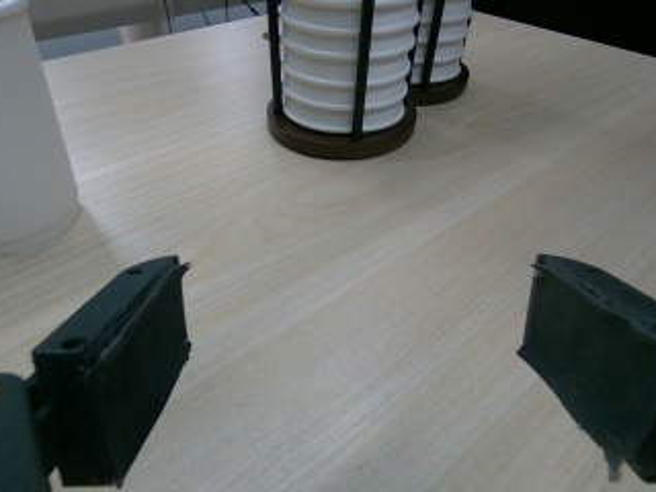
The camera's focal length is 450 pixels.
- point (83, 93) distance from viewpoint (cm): 35.9
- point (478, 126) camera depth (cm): 33.0
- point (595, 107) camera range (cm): 35.9
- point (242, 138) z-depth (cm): 30.8
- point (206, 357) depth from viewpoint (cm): 17.7
